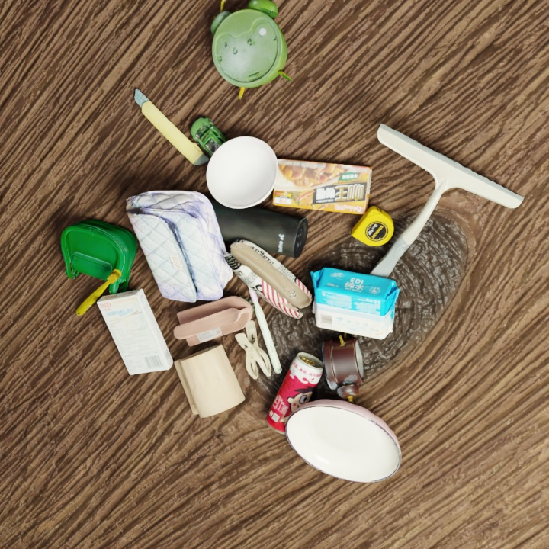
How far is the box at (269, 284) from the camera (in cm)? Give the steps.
Edges: (231, 244), (306, 308)
True span across the view ≈ 16.1 cm
Span in the image = √((306 − 231)² + (308 − 244)²) = 99 px
Focal length ≈ 700 px
Distance = focal length × true span / span in the image = 700 × 16.1 / 99 = 113.8 cm
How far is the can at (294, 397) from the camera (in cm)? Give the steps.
Edges: (314, 355), (275, 430)
True span across the view ≈ 14.2 cm
Span in the image = √((314 − 275)² + (430 − 355)²) = 85 px
Distance = focal length × true span / span in the image = 700 × 14.2 / 85 = 116.9 cm
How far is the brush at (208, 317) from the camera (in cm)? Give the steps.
Edges: (173, 333), (252, 308)
True span across the view ≈ 14.0 cm
Span in the image = √((252 − 173)² + (333 − 308)²) = 83 px
Distance = focal length × true span / span in the image = 700 × 14.0 / 83 = 118.1 cm
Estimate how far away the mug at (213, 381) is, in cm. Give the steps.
Edges: (197, 352), (221, 413)
True span across the view ≈ 11.4 cm
Span in the image = √((221 − 197)² + (413 − 352)²) = 66 px
Distance = focal length × true span / span in the image = 700 × 11.4 / 66 = 120.9 cm
